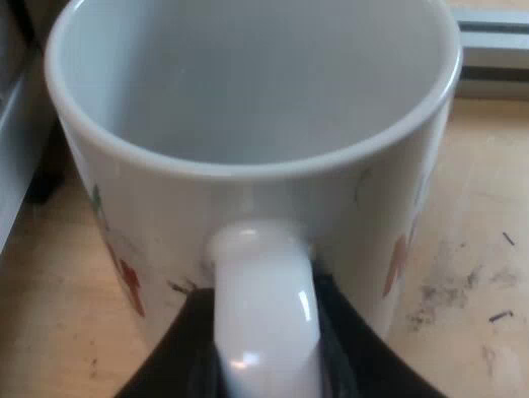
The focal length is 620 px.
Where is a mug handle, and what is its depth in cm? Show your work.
Pixel: (267, 325)
Edges: (214, 326), (318, 319)
Size in the image = sqrt((318 - 214)**2 + (326 - 319)**2) = 104 px
Physical size ~ 1.5 cm
Depth = focal length * physical size / size in the image = 620 * 1.5 / 104 = 8.9 cm
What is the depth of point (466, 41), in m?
0.293
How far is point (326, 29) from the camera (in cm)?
16.3
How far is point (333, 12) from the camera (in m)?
0.159
